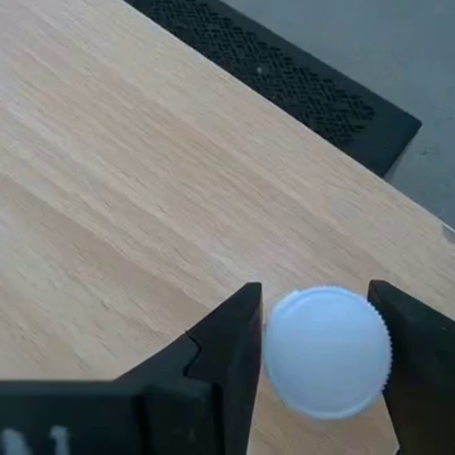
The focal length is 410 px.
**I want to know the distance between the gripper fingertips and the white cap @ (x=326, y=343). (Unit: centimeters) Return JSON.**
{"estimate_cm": 2.9}

